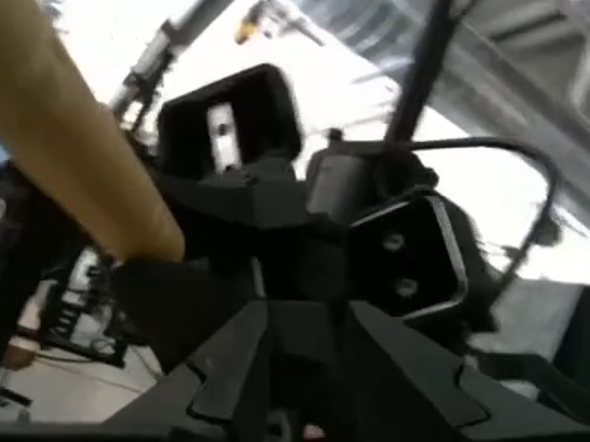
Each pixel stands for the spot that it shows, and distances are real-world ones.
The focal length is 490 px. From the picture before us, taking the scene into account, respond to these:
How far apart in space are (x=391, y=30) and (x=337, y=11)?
0.977 ft

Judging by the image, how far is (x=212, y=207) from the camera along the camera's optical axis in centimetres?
14.6

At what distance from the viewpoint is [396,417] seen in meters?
0.073

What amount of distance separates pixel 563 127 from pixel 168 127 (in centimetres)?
307.2

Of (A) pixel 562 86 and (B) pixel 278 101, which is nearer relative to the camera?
(B) pixel 278 101

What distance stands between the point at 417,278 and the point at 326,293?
0.035 metres

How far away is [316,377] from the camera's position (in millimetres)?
155

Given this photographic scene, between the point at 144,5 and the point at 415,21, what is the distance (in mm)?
1804

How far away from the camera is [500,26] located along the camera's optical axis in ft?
8.409

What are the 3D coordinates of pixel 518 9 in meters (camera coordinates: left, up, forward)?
(-1.053, 1.000, 2.425)

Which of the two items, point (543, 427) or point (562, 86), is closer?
point (543, 427)

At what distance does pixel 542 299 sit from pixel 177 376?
7.088ft

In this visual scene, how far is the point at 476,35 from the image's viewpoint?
2597mm

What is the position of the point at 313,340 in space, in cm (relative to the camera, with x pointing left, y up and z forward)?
(-0.6, -3.8, 15.6)

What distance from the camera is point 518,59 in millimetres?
2742

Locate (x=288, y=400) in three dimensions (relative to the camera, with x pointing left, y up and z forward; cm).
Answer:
(0.2, -5.9, 15.8)

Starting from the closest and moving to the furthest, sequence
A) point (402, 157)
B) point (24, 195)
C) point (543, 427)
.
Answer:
point (543, 427), point (402, 157), point (24, 195)

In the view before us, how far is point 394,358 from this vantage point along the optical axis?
75 millimetres

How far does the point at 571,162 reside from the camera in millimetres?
2931

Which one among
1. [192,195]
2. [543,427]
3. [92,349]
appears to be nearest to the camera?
[543,427]

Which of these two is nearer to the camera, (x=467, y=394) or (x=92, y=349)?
(x=467, y=394)

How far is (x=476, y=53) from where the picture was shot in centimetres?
257.1
